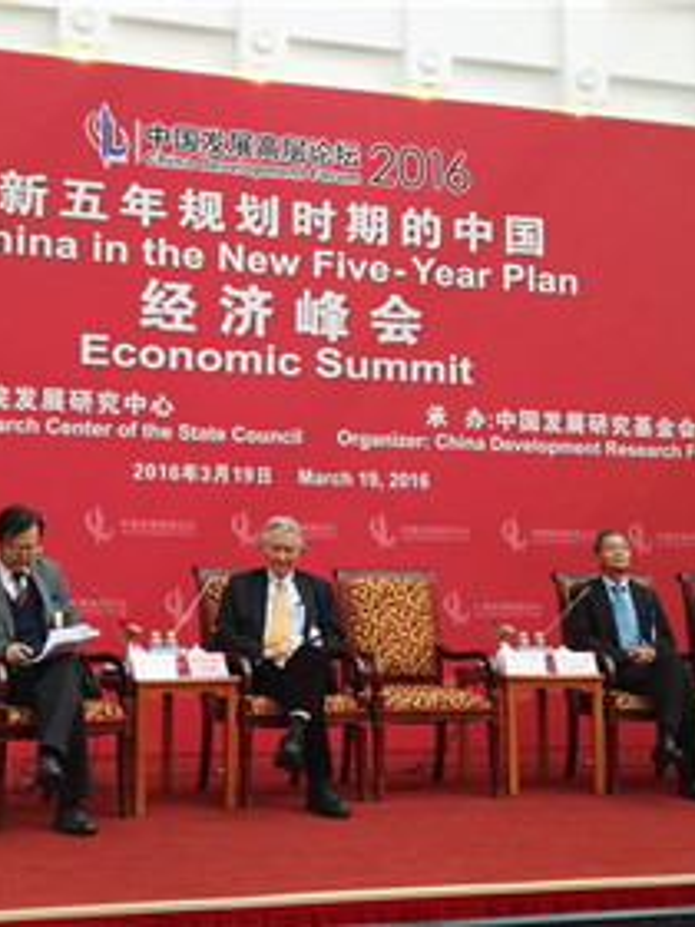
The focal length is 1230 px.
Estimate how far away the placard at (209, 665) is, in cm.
527.0
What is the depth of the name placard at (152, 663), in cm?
512.4
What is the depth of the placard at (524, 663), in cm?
576.9
